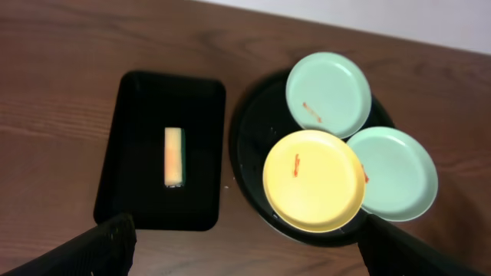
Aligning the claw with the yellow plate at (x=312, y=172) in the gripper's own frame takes 122mm right and 191mm down.
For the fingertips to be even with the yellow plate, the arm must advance 321mm.
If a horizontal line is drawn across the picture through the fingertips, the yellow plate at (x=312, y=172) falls above it.
